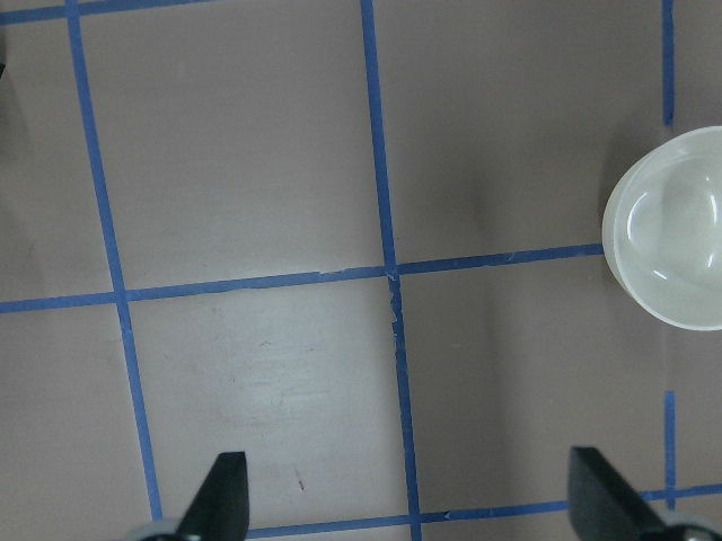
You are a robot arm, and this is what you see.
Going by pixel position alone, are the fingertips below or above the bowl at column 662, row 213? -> In the camera image, the fingertips are below the bowl at column 662, row 213.
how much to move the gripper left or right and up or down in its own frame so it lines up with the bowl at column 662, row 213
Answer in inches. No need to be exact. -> In the tool frame, pointing the fingers straight at the bowl at column 662, row 213 calls for a shift of 9 inches to the right and 3 inches up.
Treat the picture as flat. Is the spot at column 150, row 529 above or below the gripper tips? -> In the picture, the spot at column 150, row 529 is below the gripper tips.
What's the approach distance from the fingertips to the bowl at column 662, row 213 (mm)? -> Something like 290 millimeters.
